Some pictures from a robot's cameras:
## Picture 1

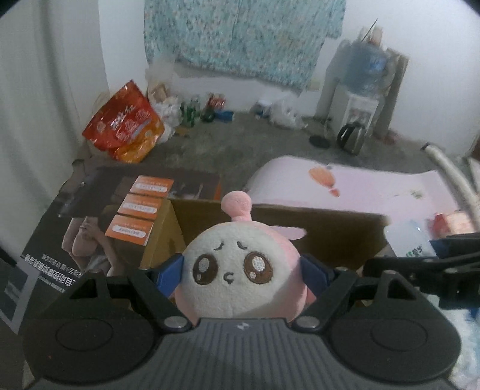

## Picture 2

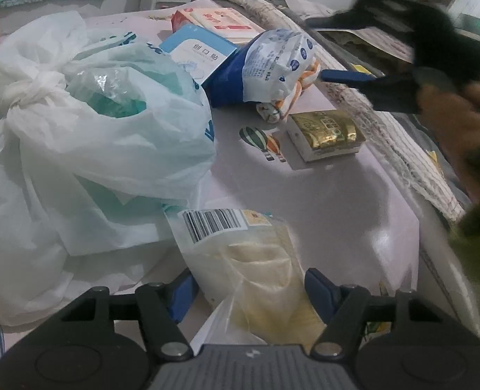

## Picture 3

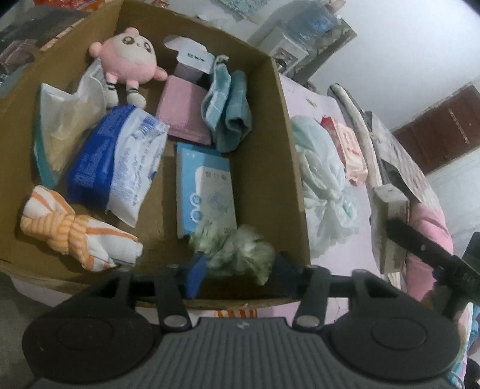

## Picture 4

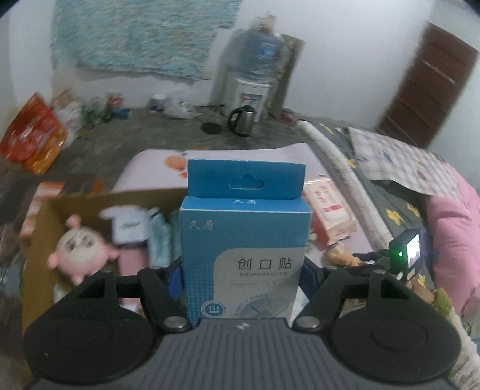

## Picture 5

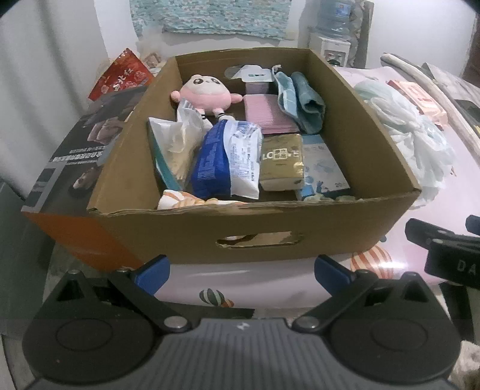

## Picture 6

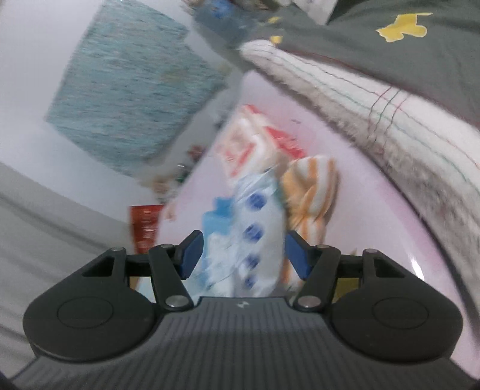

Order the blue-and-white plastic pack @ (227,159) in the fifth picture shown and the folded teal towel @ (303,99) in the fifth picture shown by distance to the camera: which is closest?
The blue-and-white plastic pack

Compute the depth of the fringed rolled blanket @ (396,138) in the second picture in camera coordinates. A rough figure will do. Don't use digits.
Thirty centimetres

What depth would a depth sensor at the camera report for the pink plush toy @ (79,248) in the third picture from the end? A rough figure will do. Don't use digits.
Twenty-eight centimetres

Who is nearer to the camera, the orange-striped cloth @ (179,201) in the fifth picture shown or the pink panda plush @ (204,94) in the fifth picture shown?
The orange-striped cloth

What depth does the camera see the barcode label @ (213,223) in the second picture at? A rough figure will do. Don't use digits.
Thirteen centimetres

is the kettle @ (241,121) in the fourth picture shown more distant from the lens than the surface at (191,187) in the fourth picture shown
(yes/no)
Yes

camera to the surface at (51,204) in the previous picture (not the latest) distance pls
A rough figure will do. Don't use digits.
Thirty-six centimetres

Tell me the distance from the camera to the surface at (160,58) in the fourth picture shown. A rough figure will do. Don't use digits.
One hundred thirty centimetres

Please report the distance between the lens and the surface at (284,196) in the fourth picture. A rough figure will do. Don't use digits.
Twelve centimetres

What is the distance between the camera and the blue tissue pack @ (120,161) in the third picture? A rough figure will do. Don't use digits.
Nineteen centimetres

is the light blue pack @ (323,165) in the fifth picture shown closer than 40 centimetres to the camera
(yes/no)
Yes

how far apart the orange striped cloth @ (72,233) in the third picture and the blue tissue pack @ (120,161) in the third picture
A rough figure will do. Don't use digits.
Eight centimetres

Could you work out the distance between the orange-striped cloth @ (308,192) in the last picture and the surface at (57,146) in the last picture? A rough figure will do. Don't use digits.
Two hundred twenty-three centimetres

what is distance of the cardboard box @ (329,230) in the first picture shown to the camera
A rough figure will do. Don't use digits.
Twenty-eight centimetres

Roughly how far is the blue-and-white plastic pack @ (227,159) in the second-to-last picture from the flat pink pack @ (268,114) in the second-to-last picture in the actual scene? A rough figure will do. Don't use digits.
Fourteen centimetres

